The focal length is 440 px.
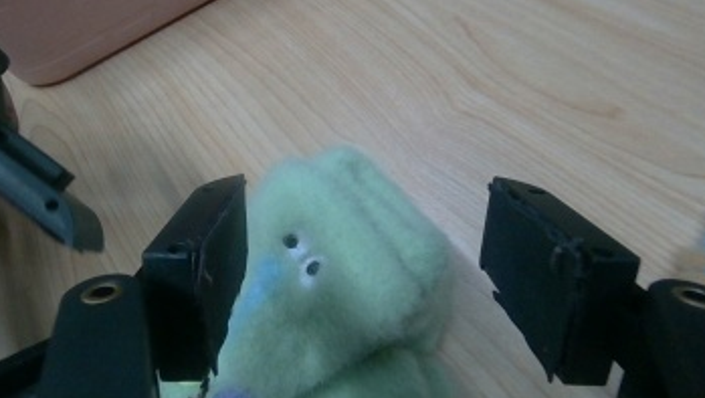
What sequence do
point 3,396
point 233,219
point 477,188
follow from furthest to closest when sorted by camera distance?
point 477,188 > point 233,219 > point 3,396

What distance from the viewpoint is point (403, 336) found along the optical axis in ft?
0.403

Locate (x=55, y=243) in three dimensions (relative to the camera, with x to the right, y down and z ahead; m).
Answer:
(-0.138, 0.021, 0.193)

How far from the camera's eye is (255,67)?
242 millimetres

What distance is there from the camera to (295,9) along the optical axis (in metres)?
0.266

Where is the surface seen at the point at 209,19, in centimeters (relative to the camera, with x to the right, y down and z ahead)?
(-9.2, -11.5, 27.3)

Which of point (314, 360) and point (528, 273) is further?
point (314, 360)

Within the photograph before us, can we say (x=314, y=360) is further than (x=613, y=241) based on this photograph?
Yes

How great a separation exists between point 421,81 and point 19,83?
0.251 metres

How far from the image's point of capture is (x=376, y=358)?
0.123 metres

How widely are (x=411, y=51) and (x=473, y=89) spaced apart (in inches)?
1.66

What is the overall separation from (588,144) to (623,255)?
13.3 centimetres

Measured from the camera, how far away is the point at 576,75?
0.210 m

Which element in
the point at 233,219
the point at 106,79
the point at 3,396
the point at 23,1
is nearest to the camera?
the point at 3,396

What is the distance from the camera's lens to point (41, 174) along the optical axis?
11.4 cm

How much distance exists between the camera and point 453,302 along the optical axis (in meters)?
0.160

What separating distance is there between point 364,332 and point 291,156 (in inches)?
4.22

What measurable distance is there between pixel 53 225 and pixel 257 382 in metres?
0.066

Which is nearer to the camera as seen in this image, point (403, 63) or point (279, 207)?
point (279, 207)

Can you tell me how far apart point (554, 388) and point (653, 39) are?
0.173 m

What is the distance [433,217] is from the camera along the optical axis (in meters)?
0.179

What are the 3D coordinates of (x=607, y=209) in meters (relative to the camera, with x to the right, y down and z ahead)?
(0.096, 0.004, 0.172)

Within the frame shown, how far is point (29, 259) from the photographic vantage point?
190 mm
